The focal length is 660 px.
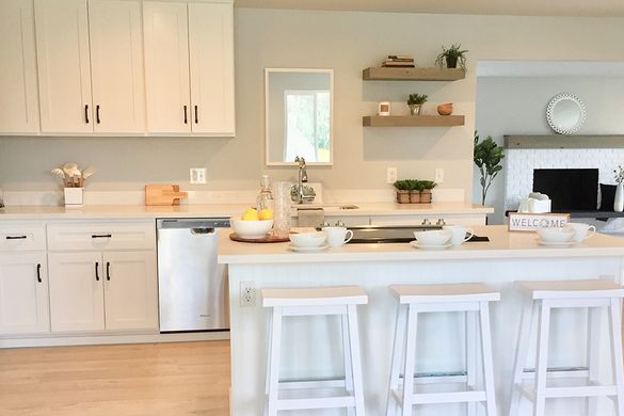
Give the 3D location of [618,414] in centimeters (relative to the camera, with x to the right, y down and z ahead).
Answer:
(130, 88, 273)

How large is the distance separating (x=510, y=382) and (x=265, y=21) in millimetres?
3167

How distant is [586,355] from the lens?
303cm

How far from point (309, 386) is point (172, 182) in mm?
2544

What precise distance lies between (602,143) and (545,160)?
887mm

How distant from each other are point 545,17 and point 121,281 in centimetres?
371

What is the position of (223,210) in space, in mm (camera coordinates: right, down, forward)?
(-610, 19, 4548)

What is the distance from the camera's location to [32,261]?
426 cm

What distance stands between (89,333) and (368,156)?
7.85 feet

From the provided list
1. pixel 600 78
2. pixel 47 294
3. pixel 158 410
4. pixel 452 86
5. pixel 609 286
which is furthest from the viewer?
pixel 600 78

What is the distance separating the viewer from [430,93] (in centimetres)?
509

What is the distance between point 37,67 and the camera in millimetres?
4483

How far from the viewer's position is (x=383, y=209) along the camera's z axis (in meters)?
4.64

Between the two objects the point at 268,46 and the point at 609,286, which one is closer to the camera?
the point at 609,286

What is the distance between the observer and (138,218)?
4.30 m

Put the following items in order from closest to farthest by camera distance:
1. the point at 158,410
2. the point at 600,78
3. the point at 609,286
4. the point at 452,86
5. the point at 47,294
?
the point at 609,286 < the point at 158,410 < the point at 47,294 < the point at 452,86 < the point at 600,78

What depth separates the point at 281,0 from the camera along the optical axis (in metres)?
4.60

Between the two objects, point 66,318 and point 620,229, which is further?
point 620,229

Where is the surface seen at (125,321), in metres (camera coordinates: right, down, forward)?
(-1.24, 0.76, 4.39)

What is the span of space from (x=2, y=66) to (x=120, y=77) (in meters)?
0.75

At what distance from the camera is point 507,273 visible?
9.77ft

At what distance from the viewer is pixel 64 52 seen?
4492 mm

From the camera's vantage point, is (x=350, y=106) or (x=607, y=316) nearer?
(x=607, y=316)
